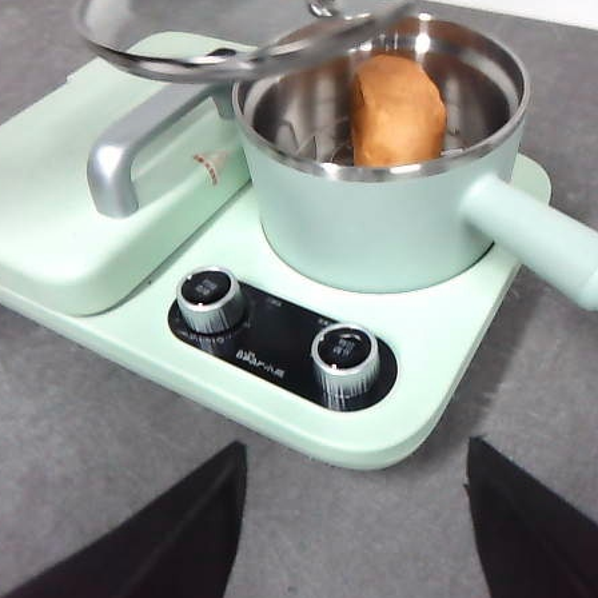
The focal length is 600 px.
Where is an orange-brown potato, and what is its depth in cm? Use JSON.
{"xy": [398, 111], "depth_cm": 31.2}
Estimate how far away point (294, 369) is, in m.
0.307
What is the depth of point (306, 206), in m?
0.302
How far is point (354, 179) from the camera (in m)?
0.279
